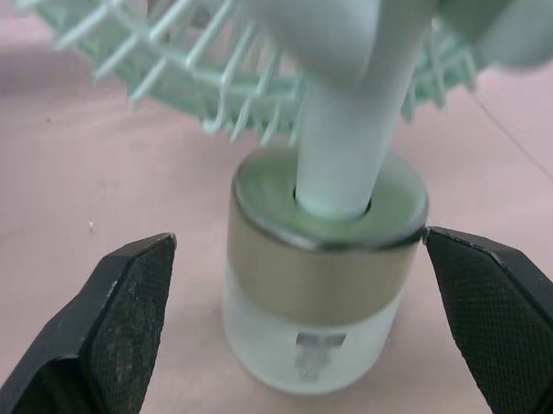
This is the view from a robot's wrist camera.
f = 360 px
How far does the camera sit from the fan @ (339, 126)?
7.3 cm
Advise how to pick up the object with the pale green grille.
Grip it gently around its sturdy base and avoid squeezing the thin grille.
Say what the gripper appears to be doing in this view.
reaching to grasp a small fan
Tell me if the point at (88, 170) is beyond 11 cm from the camera.
Yes
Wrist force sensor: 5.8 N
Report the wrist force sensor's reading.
5.8 N
In this picture, how far from the camera is the table @ (79, 181)?
22.1 cm
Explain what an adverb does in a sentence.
An adverb modifies a verb, an adjective, another adverb or a whole clause.
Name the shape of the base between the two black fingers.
a cylinder
